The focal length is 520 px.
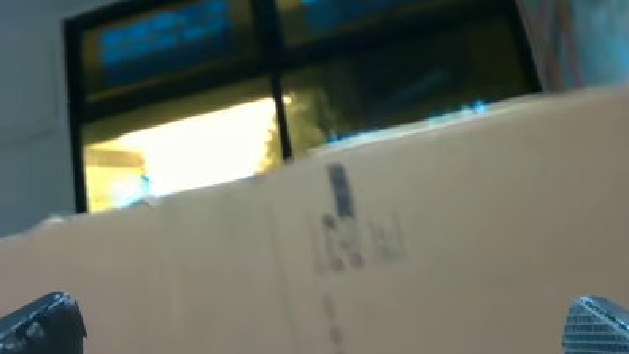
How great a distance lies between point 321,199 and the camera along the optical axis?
561 millimetres

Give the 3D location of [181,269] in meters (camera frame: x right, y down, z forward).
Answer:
(-0.150, 0.103, 0.596)

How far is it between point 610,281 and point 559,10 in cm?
117.6

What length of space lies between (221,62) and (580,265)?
2.071 m

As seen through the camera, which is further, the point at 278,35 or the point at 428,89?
the point at 278,35

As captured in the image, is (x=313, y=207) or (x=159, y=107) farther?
(x=159, y=107)

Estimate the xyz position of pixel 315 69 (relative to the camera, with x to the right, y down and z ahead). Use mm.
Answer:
(4, -478, 2244)

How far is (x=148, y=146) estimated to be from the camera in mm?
2426

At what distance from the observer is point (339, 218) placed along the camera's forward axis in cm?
55.9

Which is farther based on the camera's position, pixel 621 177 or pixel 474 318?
pixel 474 318

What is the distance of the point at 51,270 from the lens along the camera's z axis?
2.009 ft

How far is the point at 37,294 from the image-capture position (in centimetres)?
61.4

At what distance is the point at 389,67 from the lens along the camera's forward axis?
7.121 ft

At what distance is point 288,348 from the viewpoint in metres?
0.584

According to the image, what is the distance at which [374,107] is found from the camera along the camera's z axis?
2.177 metres

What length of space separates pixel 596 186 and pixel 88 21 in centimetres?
259.0

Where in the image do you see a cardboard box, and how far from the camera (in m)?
[456, 245], 0.536 m

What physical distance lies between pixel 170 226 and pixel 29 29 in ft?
8.302

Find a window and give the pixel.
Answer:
(280, 24)
